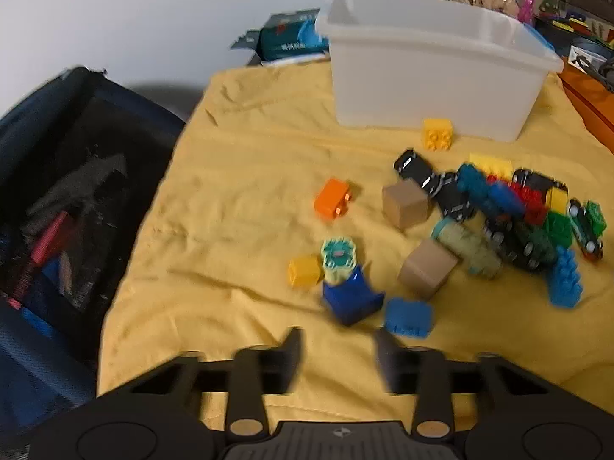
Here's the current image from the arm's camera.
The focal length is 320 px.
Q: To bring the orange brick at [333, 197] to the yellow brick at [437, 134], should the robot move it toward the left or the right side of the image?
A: Right
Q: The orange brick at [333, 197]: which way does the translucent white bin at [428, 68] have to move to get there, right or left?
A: Left
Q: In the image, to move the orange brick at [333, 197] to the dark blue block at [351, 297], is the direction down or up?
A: Down
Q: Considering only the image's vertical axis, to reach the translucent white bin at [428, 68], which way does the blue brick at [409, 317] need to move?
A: Up
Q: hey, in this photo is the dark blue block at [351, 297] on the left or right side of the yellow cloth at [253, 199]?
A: Right
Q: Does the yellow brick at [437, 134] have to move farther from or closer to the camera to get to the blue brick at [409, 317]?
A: Closer
